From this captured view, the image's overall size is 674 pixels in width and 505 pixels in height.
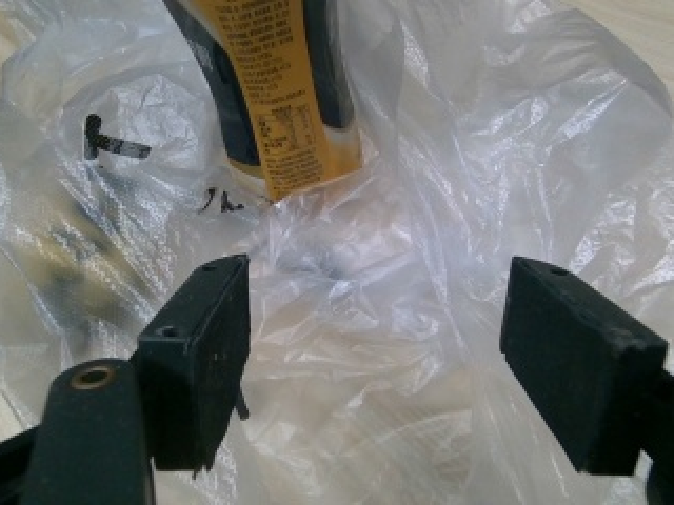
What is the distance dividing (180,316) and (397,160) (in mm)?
130

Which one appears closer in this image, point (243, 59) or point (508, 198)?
point (243, 59)

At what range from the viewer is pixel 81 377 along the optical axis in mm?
66

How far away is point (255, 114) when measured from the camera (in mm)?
162

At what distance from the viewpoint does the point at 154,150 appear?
0.181 metres

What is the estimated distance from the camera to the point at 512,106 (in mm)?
186

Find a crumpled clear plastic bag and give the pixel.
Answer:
(477, 190)

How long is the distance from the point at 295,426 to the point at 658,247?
131 mm

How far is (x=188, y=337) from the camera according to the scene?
0.067m

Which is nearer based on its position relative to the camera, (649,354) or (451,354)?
(649,354)

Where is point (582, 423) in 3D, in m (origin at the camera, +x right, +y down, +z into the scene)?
(0.038, 0.027, 0.071)

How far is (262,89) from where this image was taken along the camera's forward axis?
154 mm

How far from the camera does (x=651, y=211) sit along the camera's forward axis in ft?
0.478

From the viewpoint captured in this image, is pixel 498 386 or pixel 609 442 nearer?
pixel 609 442

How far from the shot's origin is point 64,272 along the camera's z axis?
167 mm

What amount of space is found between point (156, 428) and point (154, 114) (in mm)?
148

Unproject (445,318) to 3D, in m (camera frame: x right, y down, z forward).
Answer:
(0.037, 0.023, 0.159)

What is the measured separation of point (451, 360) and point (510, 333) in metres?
0.066
